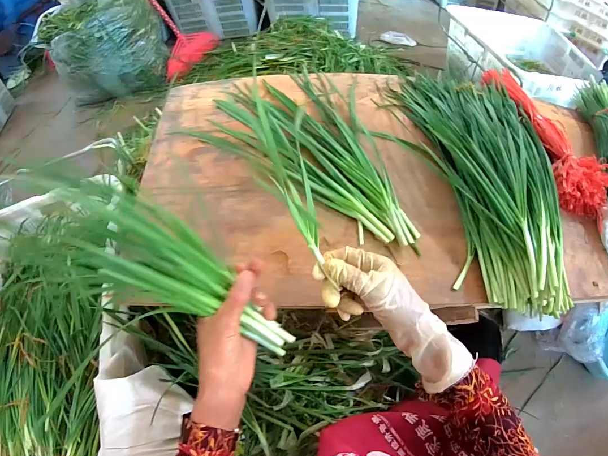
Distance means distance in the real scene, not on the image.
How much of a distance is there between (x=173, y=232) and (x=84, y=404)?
394mm

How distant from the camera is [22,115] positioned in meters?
1.576

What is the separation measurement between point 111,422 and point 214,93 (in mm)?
584

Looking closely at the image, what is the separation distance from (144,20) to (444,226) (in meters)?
1.462

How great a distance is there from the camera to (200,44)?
1.456m

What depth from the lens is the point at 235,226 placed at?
18.08 inches

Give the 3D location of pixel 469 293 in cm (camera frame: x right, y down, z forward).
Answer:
(21.7, 7.7, 40.6)

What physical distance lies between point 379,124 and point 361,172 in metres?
0.129

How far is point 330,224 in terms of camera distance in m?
0.457

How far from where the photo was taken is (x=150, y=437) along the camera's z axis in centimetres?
34.2

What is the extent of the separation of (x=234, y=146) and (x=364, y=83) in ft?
0.935

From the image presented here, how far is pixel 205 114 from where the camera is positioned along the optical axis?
0.585 metres

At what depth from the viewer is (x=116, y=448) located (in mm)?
327

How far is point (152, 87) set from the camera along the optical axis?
140.1 cm

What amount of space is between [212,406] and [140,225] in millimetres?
183

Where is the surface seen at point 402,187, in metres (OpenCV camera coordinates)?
(0.145, -0.060, 0.492)

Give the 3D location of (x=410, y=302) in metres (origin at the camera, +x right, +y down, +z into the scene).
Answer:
(0.099, 0.065, 0.302)

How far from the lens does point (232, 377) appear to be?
0.287 metres
